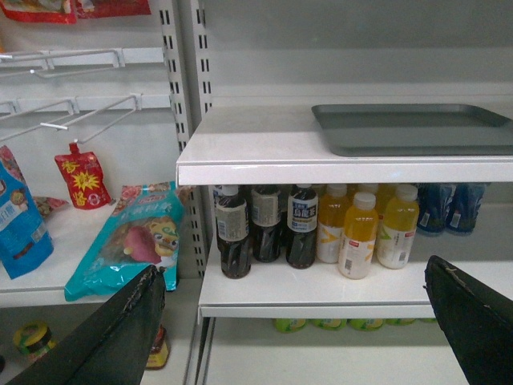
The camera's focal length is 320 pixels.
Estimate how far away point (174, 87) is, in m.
0.773
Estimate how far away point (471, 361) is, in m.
0.082
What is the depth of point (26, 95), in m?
0.756
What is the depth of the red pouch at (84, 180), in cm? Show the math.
True span ≈ 17.4 cm
Endpoints: (69, 143), (96, 208)
Span in pixels = √((96 - 69)² + (208 - 143)²) = 70 px
Distance from the camera = focal length × true span / span in pixels = 320 × 17.4 / 70 = 79.5 cm
